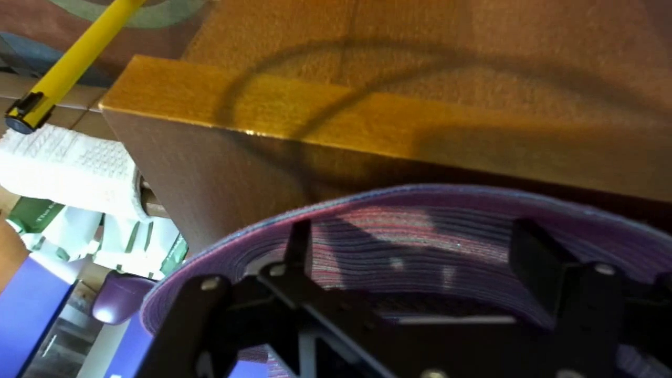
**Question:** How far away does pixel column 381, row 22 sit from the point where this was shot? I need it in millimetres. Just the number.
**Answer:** 184

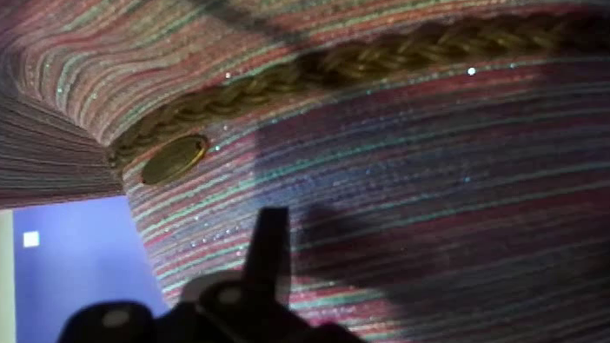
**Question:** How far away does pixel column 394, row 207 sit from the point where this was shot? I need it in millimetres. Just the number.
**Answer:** 149

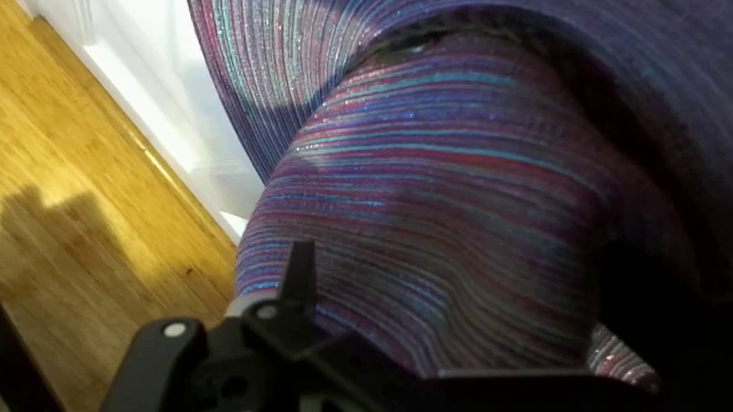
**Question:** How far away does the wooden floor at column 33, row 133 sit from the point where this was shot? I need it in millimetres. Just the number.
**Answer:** 1114

